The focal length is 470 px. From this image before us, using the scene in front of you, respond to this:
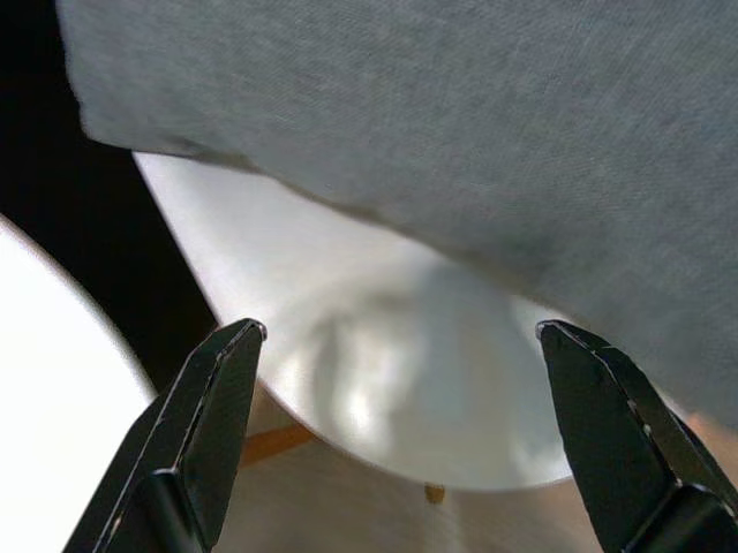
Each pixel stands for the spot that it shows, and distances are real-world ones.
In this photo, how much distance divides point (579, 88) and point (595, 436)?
9.1 cm

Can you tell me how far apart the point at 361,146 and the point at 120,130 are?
0.449 ft

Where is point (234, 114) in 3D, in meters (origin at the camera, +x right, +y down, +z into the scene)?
(-0.055, -0.064, 0.188)

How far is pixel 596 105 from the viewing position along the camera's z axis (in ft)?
0.42

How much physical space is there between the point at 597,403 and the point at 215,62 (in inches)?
6.45

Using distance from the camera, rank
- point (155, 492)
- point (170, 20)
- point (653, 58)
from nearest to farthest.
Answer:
point (155, 492) < point (653, 58) < point (170, 20)

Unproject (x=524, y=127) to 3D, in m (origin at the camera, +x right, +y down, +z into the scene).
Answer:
(0.046, -0.045, 0.142)

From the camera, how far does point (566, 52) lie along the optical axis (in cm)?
12.2

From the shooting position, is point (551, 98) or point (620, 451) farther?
point (551, 98)

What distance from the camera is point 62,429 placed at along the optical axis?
0.18 m

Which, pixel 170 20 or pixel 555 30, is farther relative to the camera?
pixel 170 20

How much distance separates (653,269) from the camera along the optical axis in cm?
15.6

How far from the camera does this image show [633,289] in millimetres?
167

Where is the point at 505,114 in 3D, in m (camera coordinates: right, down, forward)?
(0.040, -0.049, 0.142)

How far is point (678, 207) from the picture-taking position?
13.8cm

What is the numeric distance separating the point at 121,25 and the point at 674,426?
21.2 cm

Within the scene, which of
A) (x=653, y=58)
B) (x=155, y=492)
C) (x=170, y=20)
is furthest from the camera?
(x=170, y=20)

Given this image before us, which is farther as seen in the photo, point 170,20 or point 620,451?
point 170,20

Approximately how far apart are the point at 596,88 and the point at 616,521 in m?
0.10

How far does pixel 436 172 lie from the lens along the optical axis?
0.554 ft

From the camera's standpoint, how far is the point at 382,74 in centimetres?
14.8

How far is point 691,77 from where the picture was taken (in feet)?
0.38
